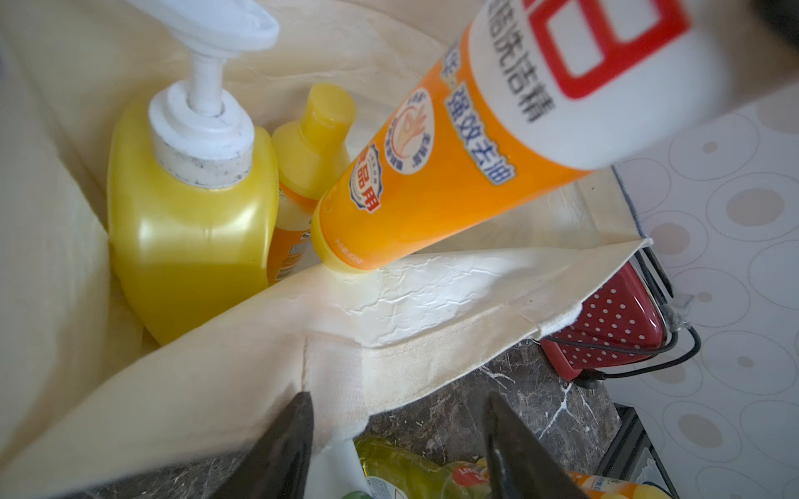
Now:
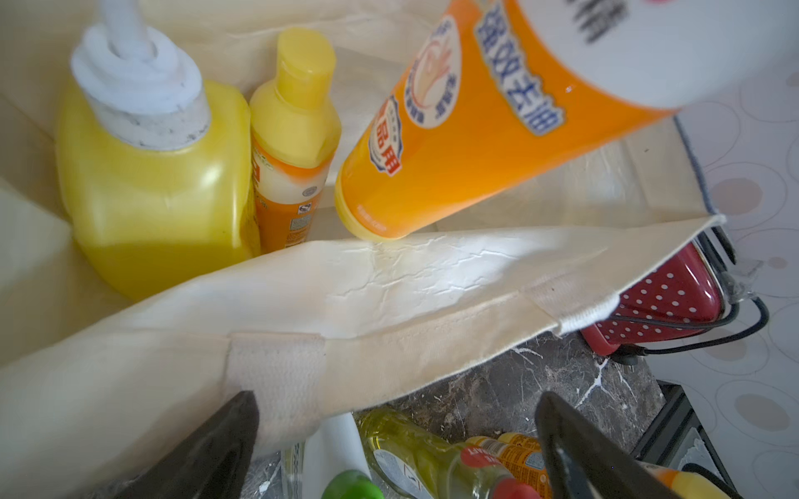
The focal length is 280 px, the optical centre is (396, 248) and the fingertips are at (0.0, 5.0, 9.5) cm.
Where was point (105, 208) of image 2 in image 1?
[148, 238]
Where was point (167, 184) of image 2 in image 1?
[210, 216]
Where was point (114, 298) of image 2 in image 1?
[127, 316]
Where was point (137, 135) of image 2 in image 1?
[195, 175]
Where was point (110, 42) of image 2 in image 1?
[188, 98]
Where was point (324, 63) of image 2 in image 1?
[346, 115]
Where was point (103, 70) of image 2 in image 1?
[181, 122]
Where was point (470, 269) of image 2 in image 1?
[463, 285]
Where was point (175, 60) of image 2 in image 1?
[238, 115]
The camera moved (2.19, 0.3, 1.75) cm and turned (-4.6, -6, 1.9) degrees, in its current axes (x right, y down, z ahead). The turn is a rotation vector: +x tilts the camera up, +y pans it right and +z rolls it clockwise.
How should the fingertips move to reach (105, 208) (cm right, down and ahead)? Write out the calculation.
Same point in image 1: (148, 238)
Lens distortion: small
With the camera's turn undone = (148, 238) rotated by (4.6, 6, -1.9) degrees = (195, 224)
Disparity in x = 195 − 105 = 90 px
Pixels from centre = 195 − 396 = -201 px
Depth = (focal length × move right − pixels from centre × move ahead) / disparity = (280 × 2.19 − (-201) × 1.75) / 90 = (613.2 − (-351.75)) / 90 = 964.95 / 90 = 10.7 cm
Right of the camera = (x − centre x) × depth / focal length = (105 − 396) × 10.7 / 280 = -11.1 cm
Down from the camera = (y − centre y) × depth / focal length = (208 − 248) × 10.7 / 280 = -1.5 cm
From the fingertips = (right, down, depth) − fingertips = (-11.1, -1.5, 10.7) − (0.0, 5.0, 9.5) = (-11.1, -6.5, 1.2) cm
Between the fingers? no
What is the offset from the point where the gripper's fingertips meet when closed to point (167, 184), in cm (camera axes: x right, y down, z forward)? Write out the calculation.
Same point in image 1: (210, 216)
Lens distortion: small
With the camera's turn undone = (210, 216) rotated by (4.6, 6, -1.9) degrees = (247, 201)
Disparity in x = 247 − 167 = 80 px
Pixels from centre = 247 − 396 = -149 px
Depth = (focal length × move right − pixels from centre × move ahead) / disparity = (280 × 2.19 − (-149) × 1.75) / 80 = (613.2 − (-260.75)) / 80 = 873.95 / 80 = 10.9 cm
Right of the camera = (x − centre x) × depth / focal length = (167 − 396) × 10.9 / 280 = -8.9 cm
Down from the camera = (y − centre y) × depth / focal length = (184 − 248) × 10.9 / 280 = -2.5 cm
From the fingertips = (right, down, depth) − fingertips = (-8.9, -2.5, 10.9) − (0.0, 5.0, 9.5) = (-8.9, -7.5, 1.4) cm
Between the fingers? no
